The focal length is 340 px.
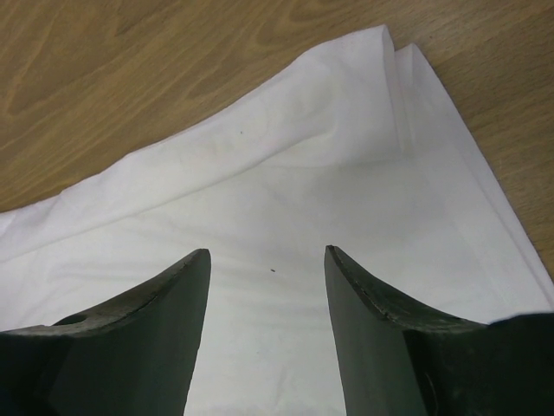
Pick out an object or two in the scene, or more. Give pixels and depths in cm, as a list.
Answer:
- white cloth (286, 199): 21.8 cm

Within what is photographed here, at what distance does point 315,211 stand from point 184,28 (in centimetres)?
13.6

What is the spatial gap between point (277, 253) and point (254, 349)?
0.093 meters

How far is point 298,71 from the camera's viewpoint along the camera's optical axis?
18.8 cm

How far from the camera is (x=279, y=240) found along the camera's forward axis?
0.756 ft

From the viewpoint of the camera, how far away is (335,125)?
0.628ft

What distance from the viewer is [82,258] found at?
306mm

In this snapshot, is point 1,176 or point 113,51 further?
point 1,176

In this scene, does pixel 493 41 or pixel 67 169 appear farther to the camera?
pixel 67 169

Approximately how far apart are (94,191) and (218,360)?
0.571 ft

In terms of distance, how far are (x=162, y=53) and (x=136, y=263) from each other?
0.541 ft

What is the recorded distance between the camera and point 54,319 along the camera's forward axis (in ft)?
1.179

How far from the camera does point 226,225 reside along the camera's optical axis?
0.241 meters

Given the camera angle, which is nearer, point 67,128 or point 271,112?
point 271,112

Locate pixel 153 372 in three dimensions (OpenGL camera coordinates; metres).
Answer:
(-0.031, -0.039, -0.083)

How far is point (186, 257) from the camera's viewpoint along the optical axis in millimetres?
129

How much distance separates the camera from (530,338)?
1.28 inches

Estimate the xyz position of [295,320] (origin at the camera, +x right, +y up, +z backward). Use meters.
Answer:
(0.012, -0.080, -0.249)
